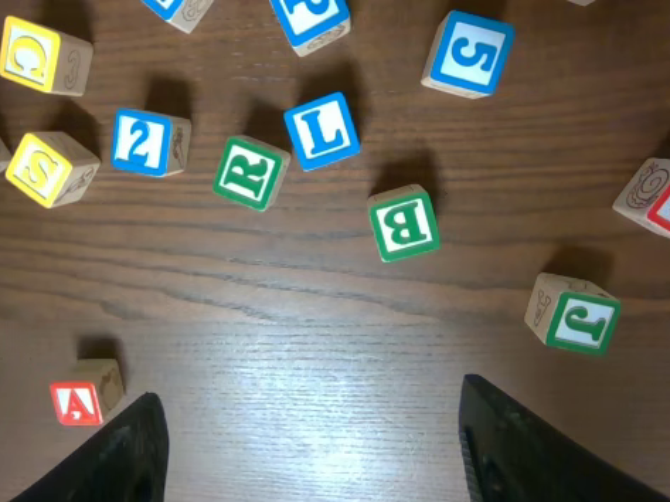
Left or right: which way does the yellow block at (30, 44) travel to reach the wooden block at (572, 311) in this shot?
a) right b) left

a)

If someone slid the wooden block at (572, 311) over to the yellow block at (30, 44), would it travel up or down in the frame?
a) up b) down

a)

